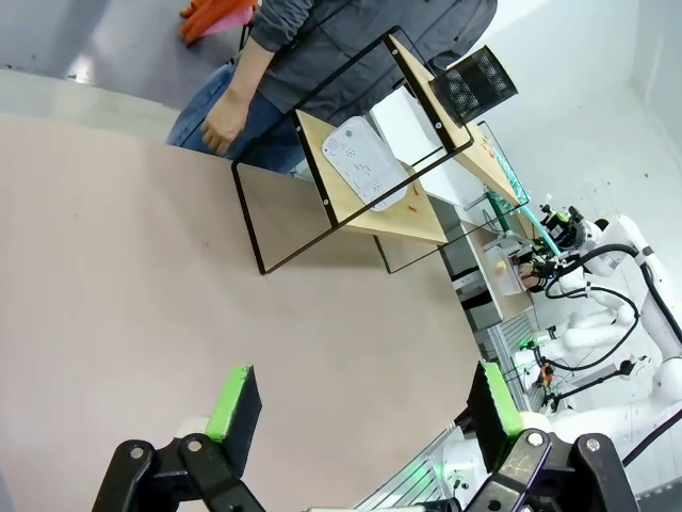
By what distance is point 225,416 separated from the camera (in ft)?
0.350

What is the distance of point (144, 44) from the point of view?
171.9cm

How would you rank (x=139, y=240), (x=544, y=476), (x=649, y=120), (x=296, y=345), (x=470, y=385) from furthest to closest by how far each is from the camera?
(x=649, y=120)
(x=470, y=385)
(x=296, y=345)
(x=139, y=240)
(x=544, y=476)

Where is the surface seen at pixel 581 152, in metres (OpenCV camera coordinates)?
(2.199, -1.003, 2.960)

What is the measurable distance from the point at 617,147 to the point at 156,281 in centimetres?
372.4

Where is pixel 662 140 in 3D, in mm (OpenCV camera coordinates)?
(2883, -1088, 2465)

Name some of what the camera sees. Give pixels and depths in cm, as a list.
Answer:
- shelf (399,219): 66.0 cm

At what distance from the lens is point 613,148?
2.773 meters

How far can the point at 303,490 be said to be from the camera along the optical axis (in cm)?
45.4

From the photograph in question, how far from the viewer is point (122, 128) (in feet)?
4.696

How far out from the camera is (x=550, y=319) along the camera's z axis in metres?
2.906

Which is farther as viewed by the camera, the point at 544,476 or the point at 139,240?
the point at 139,240

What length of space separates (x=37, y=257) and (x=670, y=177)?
3941mm

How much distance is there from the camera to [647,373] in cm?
258.1

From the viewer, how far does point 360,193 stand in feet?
1.876

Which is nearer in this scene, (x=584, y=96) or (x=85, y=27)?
(x=85, y=27)

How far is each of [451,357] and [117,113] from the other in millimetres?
1654

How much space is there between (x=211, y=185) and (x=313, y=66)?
33.9cm
